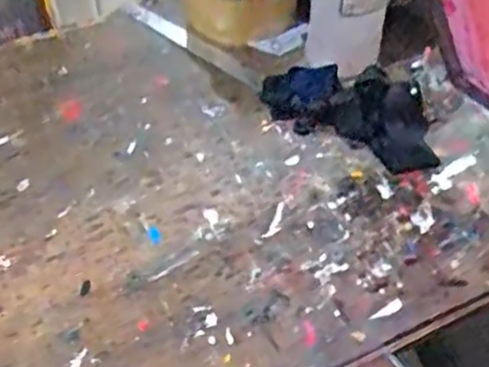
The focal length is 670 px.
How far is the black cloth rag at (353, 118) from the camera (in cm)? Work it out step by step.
Edge pixels: (262, 84), (440, 160)
True size: about 20.5 cm
Size in pixels = sqrt((440 - 262)^2 + (160 - 84)^2) = 194 px
Depth = focal length * true size / size in pixels = 670 * 20.5 / 194 = 70.8 cm
